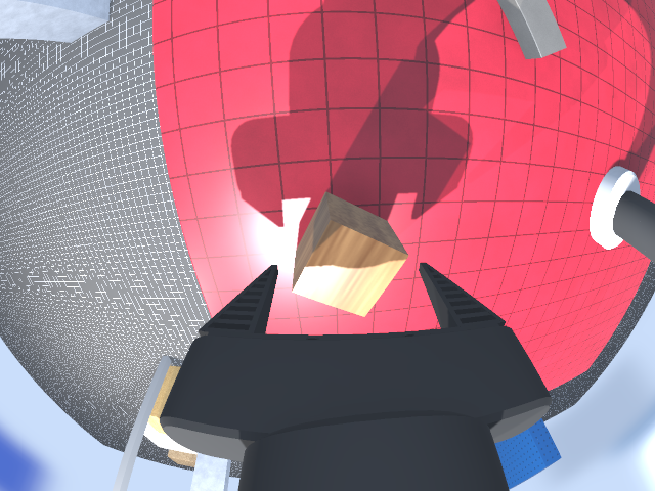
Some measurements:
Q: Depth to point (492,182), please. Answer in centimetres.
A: 16.7 cm
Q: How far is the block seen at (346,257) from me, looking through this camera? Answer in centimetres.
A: 13.6 cm
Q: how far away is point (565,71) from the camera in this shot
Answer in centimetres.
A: 12.3 cm
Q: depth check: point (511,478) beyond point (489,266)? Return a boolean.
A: true
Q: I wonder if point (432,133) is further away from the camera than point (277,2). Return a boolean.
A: true
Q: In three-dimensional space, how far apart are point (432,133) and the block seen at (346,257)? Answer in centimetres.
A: 9.5 cm
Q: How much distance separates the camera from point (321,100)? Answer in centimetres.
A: 14.0 cm
